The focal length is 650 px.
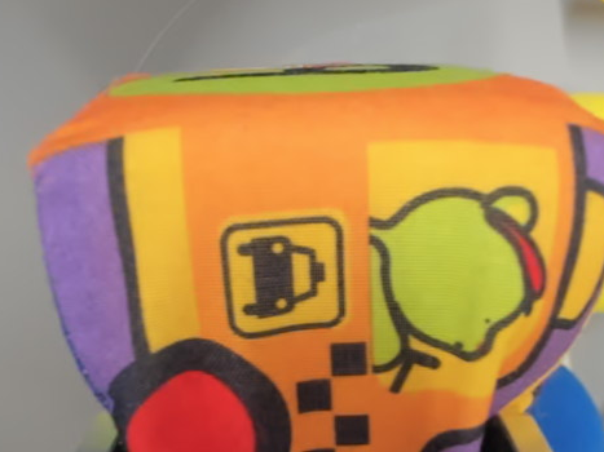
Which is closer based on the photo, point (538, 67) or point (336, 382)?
point (336, 382)

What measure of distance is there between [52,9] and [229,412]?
0.506 ft

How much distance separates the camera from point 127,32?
189 mm

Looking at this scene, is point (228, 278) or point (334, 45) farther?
point (334, 45)

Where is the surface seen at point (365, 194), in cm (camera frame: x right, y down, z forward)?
(0.6, -0.3, 6.5)

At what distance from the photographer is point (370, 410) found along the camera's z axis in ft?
0.241

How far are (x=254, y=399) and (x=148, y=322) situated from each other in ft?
0.048

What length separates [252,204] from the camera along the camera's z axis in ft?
0.211

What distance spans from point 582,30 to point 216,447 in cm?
17.8

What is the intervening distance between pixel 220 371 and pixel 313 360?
0.40 inches

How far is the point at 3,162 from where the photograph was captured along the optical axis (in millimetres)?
203

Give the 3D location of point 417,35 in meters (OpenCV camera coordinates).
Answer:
(0.035, -0.057, 0.199)

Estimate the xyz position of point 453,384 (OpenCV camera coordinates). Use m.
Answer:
(0.017, 0.018, 0.072)

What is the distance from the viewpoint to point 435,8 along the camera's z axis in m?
0.196

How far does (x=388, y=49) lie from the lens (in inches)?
7.89

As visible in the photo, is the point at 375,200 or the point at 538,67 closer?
the point at 375,200

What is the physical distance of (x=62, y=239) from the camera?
66mm

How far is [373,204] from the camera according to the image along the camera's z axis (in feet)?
0.214

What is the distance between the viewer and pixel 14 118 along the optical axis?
0.199m

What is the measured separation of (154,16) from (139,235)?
138 mm
